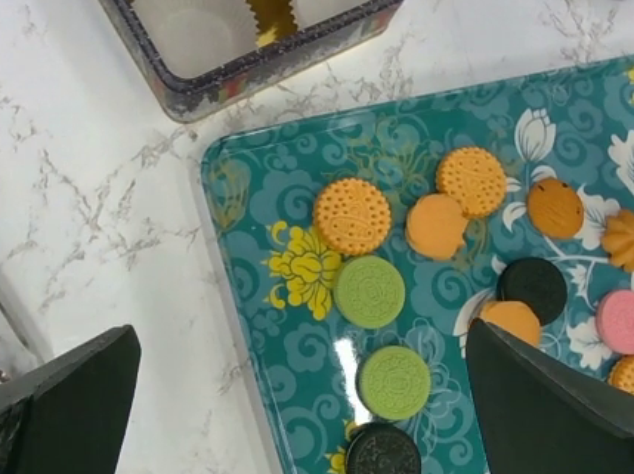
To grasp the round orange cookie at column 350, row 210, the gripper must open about 4.8 cm.
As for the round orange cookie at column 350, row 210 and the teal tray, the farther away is the teal tray.
